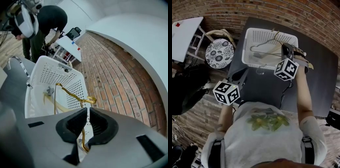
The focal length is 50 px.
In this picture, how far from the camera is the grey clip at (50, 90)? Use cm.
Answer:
29.2 cm.
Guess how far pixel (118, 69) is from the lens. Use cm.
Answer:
Depth: 44.5 cm.
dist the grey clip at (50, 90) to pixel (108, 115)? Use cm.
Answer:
Best guess: 34.2 cm.
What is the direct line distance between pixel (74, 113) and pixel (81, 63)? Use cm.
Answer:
Roughly 101.5 cm.
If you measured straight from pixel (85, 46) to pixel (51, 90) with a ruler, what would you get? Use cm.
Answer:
149.1 cm or so.
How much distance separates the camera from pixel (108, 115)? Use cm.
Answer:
Around 6.4 cm.
